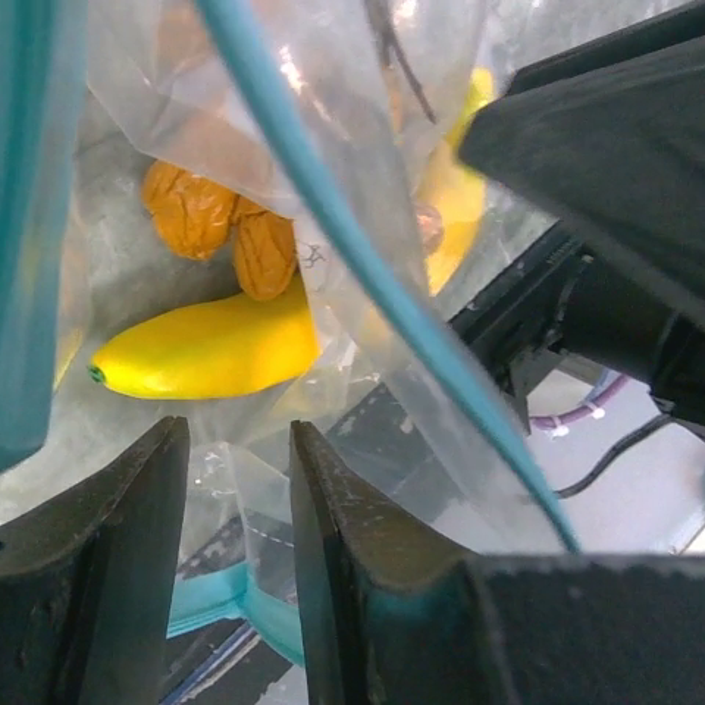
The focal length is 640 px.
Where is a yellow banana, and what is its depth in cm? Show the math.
Position in the image: (219, 348)
Opposite edges: (98, 382), (313, 324)
Size in the image = √((313 - 98)² + (382 - 324)²) = 223 px
Physical size ≈ 7.4 cm
Depth = focal length × physical size / size in the image = 640 × 7.4 / 223 = 21.2 cm
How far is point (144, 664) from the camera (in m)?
0.112
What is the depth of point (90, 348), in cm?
21.2
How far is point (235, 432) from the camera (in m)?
0.261
